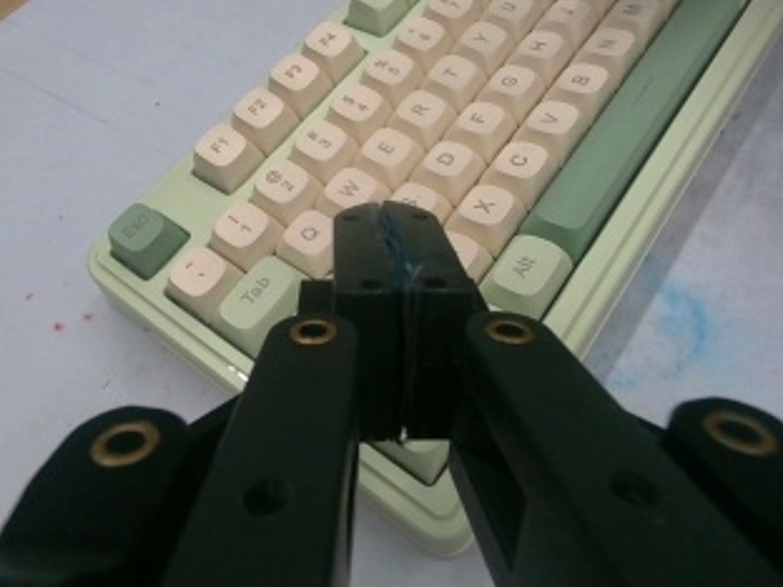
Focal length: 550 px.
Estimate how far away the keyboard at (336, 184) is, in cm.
16.6
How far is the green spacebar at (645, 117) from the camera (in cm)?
16.0
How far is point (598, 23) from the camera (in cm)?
18.8
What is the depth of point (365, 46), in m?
0.202
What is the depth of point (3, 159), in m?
0.264
